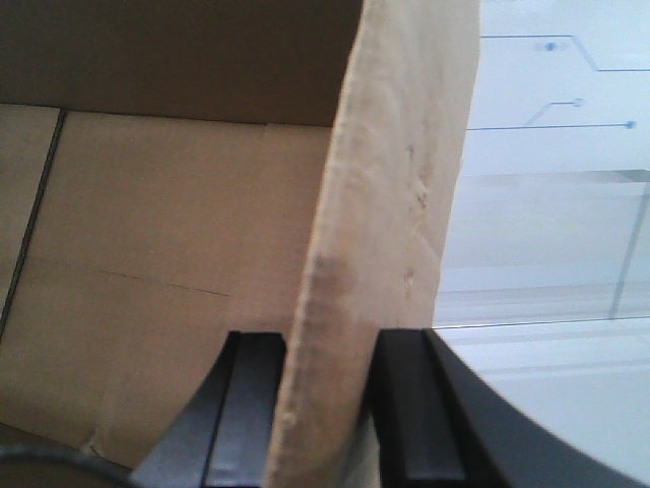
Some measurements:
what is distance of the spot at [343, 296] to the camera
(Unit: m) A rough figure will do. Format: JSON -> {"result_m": 0.09}
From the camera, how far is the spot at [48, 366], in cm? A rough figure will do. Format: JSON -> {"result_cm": 38}
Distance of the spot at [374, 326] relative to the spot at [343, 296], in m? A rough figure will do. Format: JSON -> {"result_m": 0.02}
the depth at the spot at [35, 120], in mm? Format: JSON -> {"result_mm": 440}
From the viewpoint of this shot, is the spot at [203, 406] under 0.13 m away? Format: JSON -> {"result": true}
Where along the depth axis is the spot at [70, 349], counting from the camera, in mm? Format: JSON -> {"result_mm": 380}
